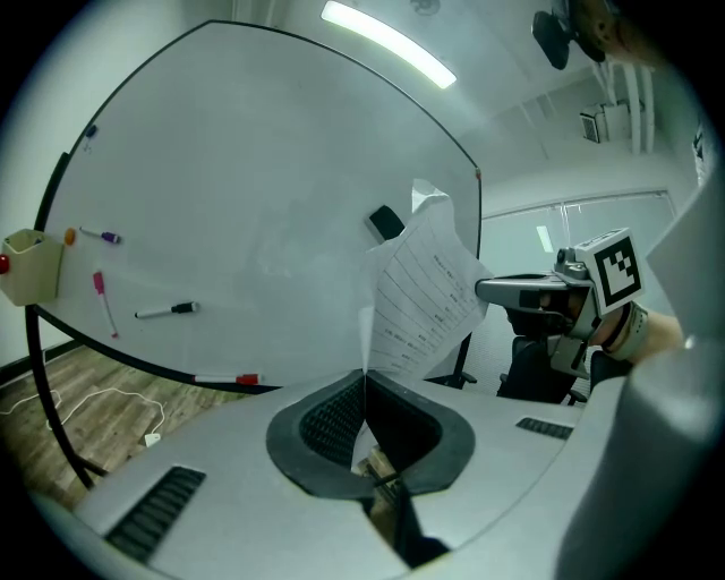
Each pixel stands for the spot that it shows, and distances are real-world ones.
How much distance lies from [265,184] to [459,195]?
61.8 cm

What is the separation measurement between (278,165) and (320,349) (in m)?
0.355

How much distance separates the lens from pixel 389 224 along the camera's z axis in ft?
1.116

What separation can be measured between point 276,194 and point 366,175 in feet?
0.647

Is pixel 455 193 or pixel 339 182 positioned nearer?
pixel 339 182

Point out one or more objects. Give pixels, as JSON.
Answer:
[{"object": "printed paper", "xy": [423, 296]}]

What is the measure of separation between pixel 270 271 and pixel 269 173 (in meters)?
0.176

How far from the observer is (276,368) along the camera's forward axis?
277mm

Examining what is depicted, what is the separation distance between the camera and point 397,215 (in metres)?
0.382

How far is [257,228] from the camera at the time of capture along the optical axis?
9.75 inches

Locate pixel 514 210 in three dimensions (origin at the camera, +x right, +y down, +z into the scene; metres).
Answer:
(1.716, -0.902, 1.456)

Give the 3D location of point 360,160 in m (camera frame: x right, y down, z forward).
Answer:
(-0.006, -0.290, 0.329)

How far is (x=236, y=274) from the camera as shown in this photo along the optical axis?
0.236 m

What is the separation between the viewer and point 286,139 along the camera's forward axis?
9.89 inches

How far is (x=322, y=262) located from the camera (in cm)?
30.5

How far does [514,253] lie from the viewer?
1519 mm

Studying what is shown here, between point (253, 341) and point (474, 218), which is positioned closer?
point (253, 341)
